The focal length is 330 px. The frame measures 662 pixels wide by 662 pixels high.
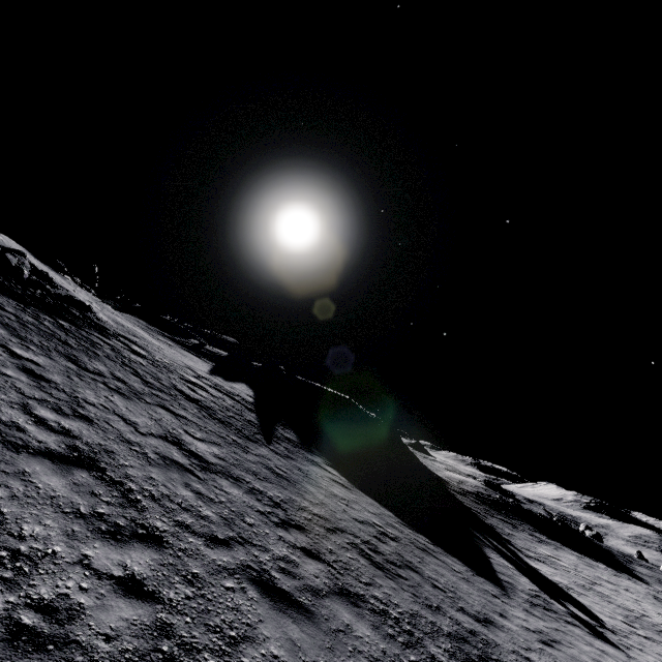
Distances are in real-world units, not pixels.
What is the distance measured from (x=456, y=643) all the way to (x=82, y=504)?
7.84 m

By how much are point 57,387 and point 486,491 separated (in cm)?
5388

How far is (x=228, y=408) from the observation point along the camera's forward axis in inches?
669

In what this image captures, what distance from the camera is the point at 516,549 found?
21.8 metres

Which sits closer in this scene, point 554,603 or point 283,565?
point 283,565

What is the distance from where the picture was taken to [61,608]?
3547 mm

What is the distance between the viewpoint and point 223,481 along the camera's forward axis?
861 centimetres

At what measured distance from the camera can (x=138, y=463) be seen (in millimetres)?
7191

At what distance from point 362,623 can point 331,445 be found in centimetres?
1721

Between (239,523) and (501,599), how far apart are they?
998 cm

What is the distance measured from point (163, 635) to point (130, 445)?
4.92 metres

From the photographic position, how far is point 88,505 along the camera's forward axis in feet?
17.1

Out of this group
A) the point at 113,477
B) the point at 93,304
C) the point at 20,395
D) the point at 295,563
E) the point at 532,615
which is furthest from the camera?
the point at 93,304

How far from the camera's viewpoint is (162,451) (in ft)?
27.6

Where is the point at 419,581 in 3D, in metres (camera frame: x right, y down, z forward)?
(2.42, 6.86, 9.05)

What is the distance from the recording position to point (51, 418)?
23.3 ft

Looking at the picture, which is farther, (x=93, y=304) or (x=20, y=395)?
(x=93, y=304)

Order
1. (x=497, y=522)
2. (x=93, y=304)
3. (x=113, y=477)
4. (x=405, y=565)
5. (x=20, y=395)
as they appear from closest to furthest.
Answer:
(x=113, y=477)
(x=20, y=395)
(x=405, y=565)
(x=93, y=304)
(x=497, y=522)

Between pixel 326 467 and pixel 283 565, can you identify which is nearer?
pixel 283 565

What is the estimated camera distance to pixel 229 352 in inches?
1917

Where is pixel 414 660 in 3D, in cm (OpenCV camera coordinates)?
(145, 574, 577)

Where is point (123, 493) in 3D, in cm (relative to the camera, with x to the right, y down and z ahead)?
(-373, 293, 595)

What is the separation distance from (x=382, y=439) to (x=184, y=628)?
31.9 metres
